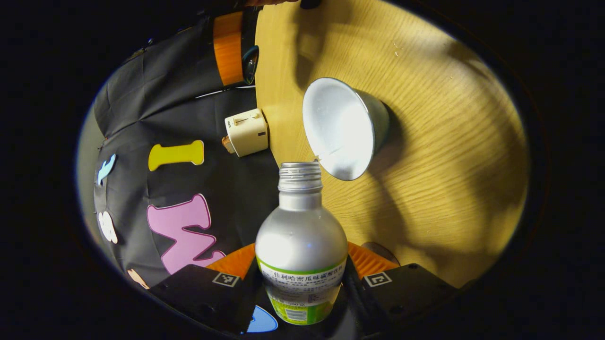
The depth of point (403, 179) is 0.12 meters.
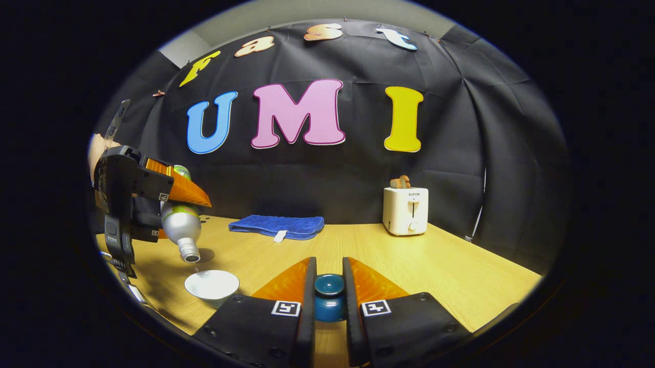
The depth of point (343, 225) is 0.69 meters.
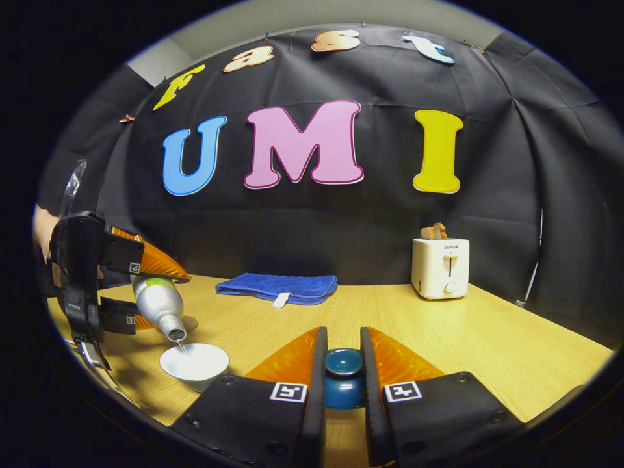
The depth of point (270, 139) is 0.60 meters.
